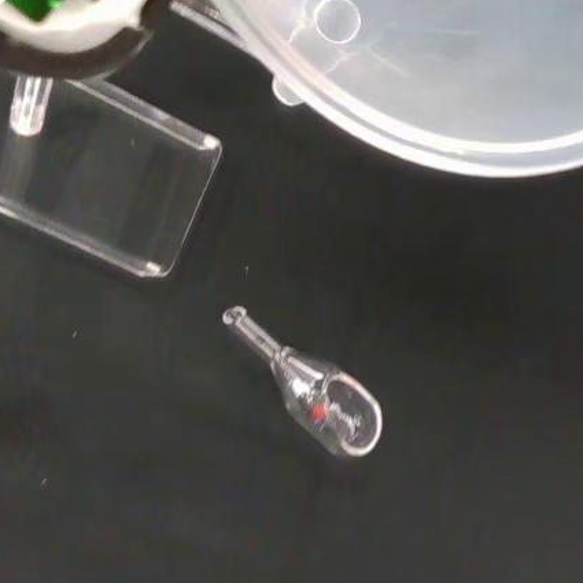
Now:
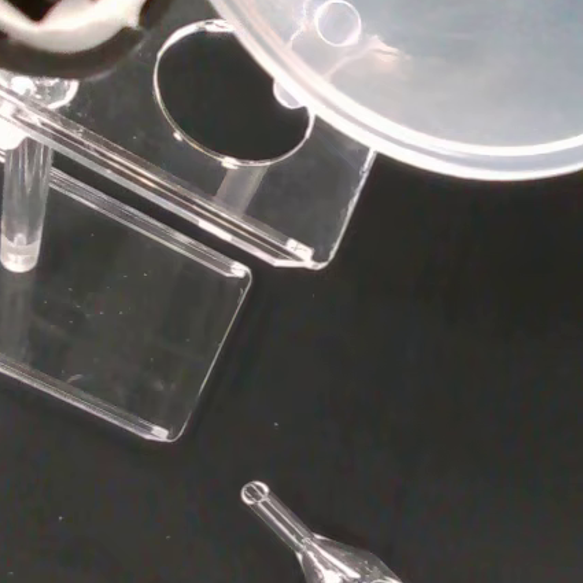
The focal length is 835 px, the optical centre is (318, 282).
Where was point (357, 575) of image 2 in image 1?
[320, 376]
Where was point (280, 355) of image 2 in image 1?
[247, 214]
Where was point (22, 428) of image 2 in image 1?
[35, 261]
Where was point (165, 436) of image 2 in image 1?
[156, 272]
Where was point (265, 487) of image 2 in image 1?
[242, 310]
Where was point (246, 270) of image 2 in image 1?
[216, 143]
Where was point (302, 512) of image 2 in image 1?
[272, 332]
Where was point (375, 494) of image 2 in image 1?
[331, 324]
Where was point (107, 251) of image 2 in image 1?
[96, 123]
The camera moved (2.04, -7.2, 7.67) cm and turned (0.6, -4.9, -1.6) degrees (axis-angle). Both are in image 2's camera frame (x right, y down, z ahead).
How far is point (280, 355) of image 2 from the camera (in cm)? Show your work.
Match in image 1: (247, 214)
Lens distortion: small
Corrected for the turn = (247, 214) rotated by (-0.6, 4.9, 1.6) degrees = (320, 222)
Parallax in y = 222 - 355 = -133 px
Pixels from centre = 222 - 282 = -60 px
Depth = (focal length * move down - pixels from centre * move ahead) / parallax = (835 * (-7.2) - (-60) * 7.67) / (-133) = (-6012 - (-460.2)) / (-133) = -5551.8 / (-133) = 41.7 cm
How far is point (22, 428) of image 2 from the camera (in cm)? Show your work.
Match in image 1: (35, 261)
Lens distortion: small
Corrected for the turn = (35, 261) rotated by (-0.6, 4.9, 1.6) degrees = (113, 263)
Parallax in y = 263 - 428 = -165 px
Pixels from centre = 263 - 282 = -19 px
Depth = (focal length * move down - pixels from centre * move ahead) / parallax = (835 * (-7.2) - (-19) * 7.67) / (-165) = (-6012 - (-145.73)) / (-165) = -5866.27 / (-165) = 35.6 cm
